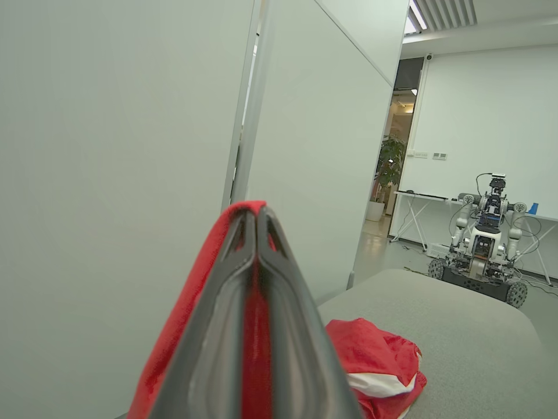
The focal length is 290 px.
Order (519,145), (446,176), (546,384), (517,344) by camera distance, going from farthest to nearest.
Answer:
(446,176), (519,145), (517,344), (546,384)

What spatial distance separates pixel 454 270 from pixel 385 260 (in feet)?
2.85

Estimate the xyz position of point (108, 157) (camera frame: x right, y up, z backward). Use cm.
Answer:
(-30.4, 9.2, -47.3)

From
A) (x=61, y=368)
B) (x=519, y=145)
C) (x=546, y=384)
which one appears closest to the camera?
(x=61, y=368)

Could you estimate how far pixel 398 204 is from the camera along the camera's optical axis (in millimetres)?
4010

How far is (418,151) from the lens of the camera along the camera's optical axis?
3832 millimetres

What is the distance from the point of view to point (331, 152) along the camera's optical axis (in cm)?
113.6

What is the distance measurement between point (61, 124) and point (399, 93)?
4.38 m

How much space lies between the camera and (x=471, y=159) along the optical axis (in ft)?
11.30

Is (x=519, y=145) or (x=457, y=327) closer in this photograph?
(x=457, y=327)

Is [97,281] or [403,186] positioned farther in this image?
[403,186]

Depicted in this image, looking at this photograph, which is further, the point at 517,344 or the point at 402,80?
the point at 402,80

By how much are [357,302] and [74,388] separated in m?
0.70

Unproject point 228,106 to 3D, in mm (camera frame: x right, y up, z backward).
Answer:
(-122, 250, -674)

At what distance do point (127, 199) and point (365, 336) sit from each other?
48.5 centimetres

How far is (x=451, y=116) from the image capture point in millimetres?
3570

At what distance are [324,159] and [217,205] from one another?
54.0 cm

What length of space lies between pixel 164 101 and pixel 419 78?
13.518ft

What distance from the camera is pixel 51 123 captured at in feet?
1.28

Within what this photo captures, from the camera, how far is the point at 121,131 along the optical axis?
0.48 meters

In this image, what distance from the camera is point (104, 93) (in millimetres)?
441

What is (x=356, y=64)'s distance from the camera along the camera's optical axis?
3.760 feet

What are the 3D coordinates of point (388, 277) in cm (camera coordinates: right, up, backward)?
(40.4, -25.0, -110.5)
